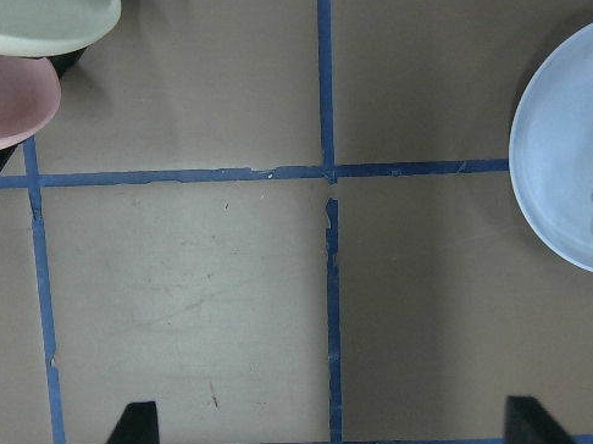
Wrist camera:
> Guess how far pixel (x=129, y=142) is from the lens.
17.7 in.
> Let me know the depth of pixel (x=367, y=361).
19.0 in.
> what is distance of pixel (x=25, y=271) to the camera
18.5 in.
> From the camera, how far is pixel (x=220, y=328)?
18.8 in.
> Please report the distance between the lens and pixel (x=542, y=159).
17.7 in.
> From this vantage point, how far off is pixel (x=48, y=273)?
18.5 in.
> Say the depth of pixel (x=362, y=412).
19.4 in.
